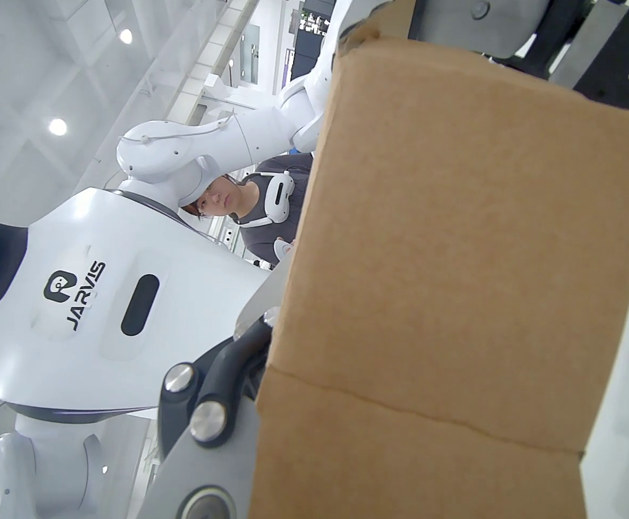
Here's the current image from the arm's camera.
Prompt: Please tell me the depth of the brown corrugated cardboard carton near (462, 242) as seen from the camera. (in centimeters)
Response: It's 5.6 cm away.

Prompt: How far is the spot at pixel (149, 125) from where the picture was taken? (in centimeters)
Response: It's 40.0 cm away.

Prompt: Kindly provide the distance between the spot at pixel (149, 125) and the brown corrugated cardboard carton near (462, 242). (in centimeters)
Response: roughly 51.2 cm

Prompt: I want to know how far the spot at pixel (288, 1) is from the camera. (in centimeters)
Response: Its depth is about 515.7 cm.

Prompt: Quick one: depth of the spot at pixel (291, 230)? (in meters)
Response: The spot at pixel (291, 230) sits about 0.906 m away.

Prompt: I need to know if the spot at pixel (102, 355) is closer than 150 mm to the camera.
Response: no

